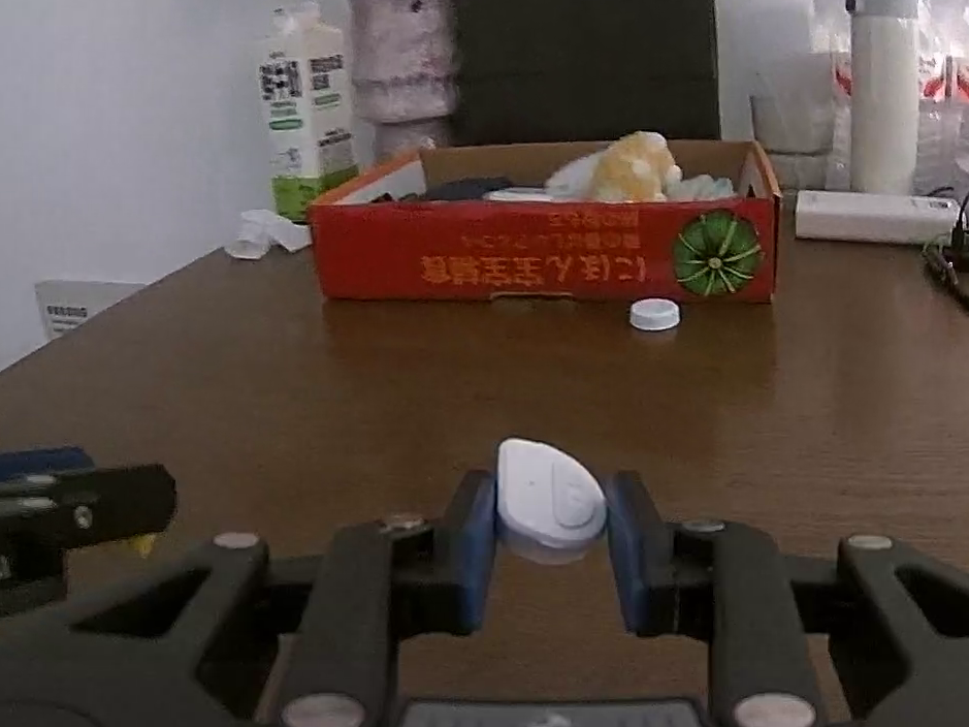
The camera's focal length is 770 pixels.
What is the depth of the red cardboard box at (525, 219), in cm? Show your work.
Actual size ≈ 32.4 cm
Endpoints: (307, 218), (778, 222)
Apparent size = sqrt((778 - 307)^2 + (222 - 218)^2) = 471 px
Distance from the camera = focal length * actual size / apparent size = 770 * 32.4 / 471 = 53.0 cm
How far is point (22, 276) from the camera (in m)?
1.249
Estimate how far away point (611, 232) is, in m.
0.491
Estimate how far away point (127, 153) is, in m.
1.071
